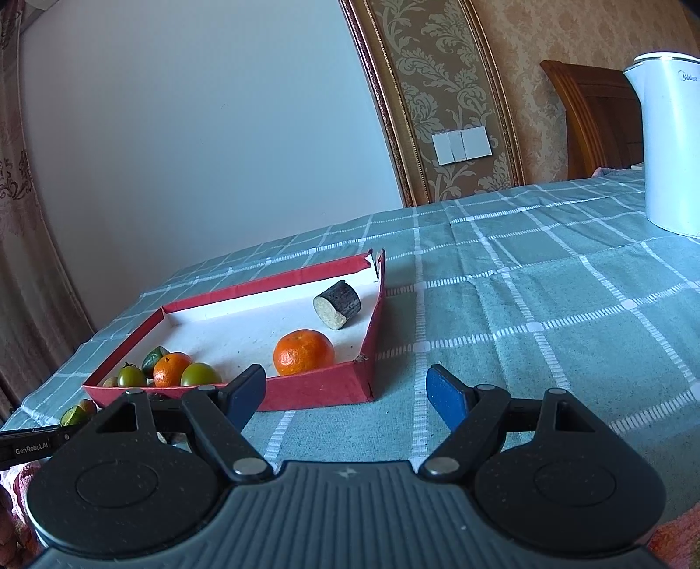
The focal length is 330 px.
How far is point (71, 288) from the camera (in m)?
0.926
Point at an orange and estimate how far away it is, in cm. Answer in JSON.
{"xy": [302, 350], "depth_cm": 22.7}
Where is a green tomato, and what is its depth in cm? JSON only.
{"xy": [130, 376], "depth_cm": 26.5}
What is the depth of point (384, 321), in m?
0.291
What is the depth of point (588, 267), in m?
0.260
